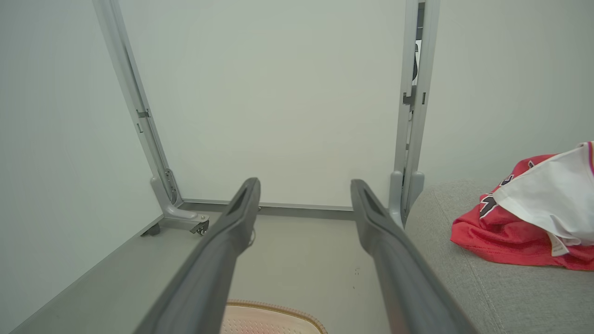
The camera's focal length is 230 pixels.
1. Could you estimate how far pixel (314, 38) is from the camera?
27.2 inches.
2. Depth to pixel (266, 59), please.
29.4 inches.
3. Estimate depth: pixel (474, 224).
13.0 inches.
4. How far does pixel (169, 157) sit from pixel (352, 295)?
35.8 inches.
5. need distance pixel (266, 59) to pixel (474, 224)
27.9 inches.
6. Please report the distance between the lens and pixel (188, 225).
37.9 inches.
7. Taking depth into account, what's the distance between pixel (71, 131) and pixel (188, 225)?
20.4 inches.
8. In terms of depth, which comes first from the camera: pixel (352, 295) or pixel (169, 157)?
Pixel (352, 295).
